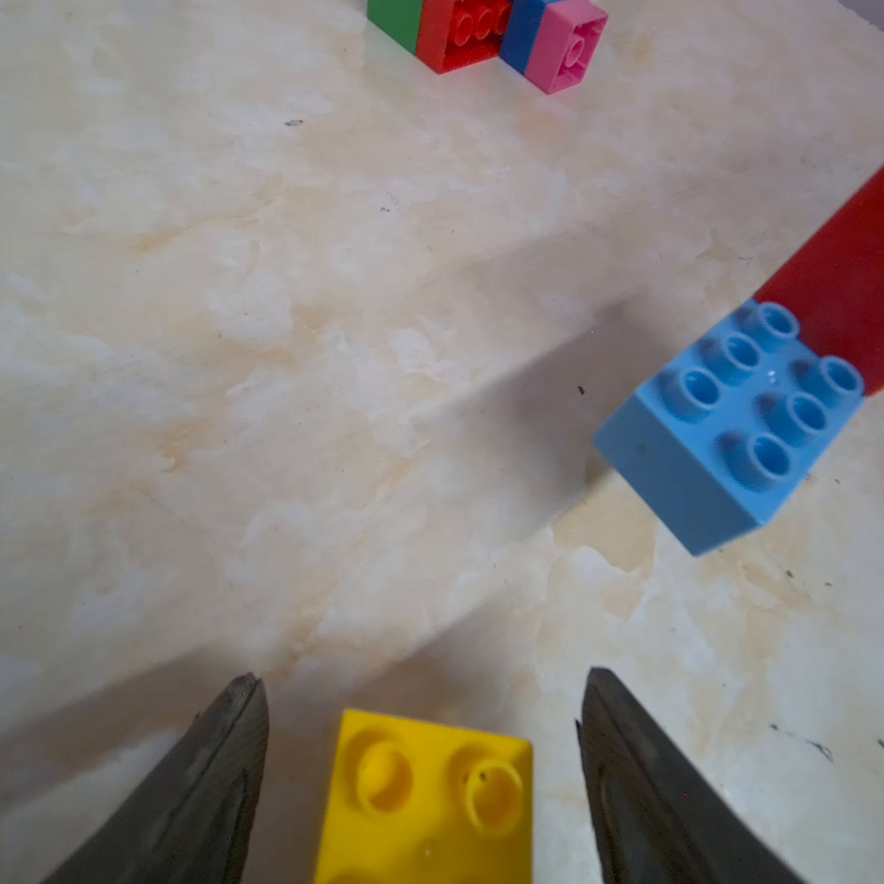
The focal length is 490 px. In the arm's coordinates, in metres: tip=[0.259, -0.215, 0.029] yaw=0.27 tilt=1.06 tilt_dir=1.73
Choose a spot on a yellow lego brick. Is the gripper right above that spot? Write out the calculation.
Yellow lego brick: pixel (426, 795)
Spot straight below the gripper: (399, 713)
Error right in the picture ≈ -0.002 m
Error up in the picture ≈ -0.013 m
Picture right, in the arm's axes = (cos(yaw), sin(yaw)) = (cos(0.27), sin(0.27)) = (0.964, 0.267)
Picture up, in the arm's axes = (-sin(yaw), cos(yaw)) = (-0.267, 0.964)
Move = error right · picture right + error up · picture up = -0.002 · (0.964, 0.267) + (-0.013) · (-0.267, 0.964) = (0.002, -0.013) m
Target = tip + move = (0.259, -0.215) + (0.002, -0.013) = (0.261, -0.228) m
Length of the move = √(0.002² + (-0.013)²) = 0.013 m
Lined up (within 0.02 m)? 0.013 < 0.02, so yes
